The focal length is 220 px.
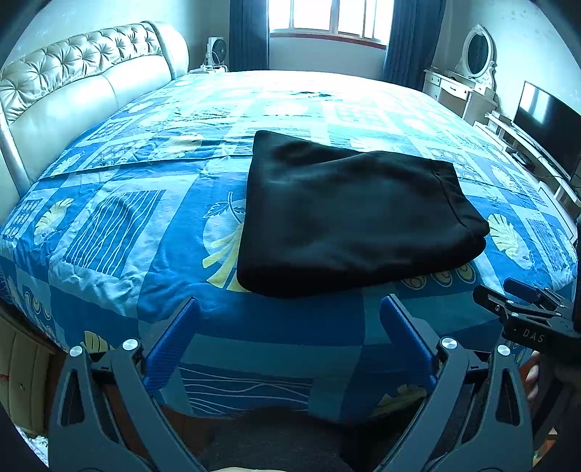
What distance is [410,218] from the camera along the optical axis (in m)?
0.23

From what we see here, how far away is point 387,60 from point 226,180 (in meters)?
3.14

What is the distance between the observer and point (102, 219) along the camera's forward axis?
0.851 ft

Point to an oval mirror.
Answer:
(478,53)

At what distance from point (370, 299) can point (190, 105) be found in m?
0.81

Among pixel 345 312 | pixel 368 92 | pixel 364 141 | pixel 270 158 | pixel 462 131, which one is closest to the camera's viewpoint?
pixel 345 312

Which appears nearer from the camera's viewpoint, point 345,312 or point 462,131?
point 345,312

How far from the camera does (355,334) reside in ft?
0.57

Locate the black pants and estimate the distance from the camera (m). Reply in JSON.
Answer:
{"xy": [349, 214], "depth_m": 0.234}

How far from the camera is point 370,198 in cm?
25.0

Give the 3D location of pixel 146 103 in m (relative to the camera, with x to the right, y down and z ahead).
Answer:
(-0.674, -0.618, 0.750)

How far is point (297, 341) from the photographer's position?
0.562ft

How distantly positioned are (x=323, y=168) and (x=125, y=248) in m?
0.28

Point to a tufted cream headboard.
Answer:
[73, 84]

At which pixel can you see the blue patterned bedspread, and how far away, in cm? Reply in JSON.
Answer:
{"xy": [120, 224], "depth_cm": 25.1}

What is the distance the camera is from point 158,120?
0.56 meters

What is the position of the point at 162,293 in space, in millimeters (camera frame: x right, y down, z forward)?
(-126, 57, 189)

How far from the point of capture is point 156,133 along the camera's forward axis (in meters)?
0.48

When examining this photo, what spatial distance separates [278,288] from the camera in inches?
7.45

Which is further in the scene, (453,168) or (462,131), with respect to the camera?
(462,131)

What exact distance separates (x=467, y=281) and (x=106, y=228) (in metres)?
0.50

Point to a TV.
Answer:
(548, 123)
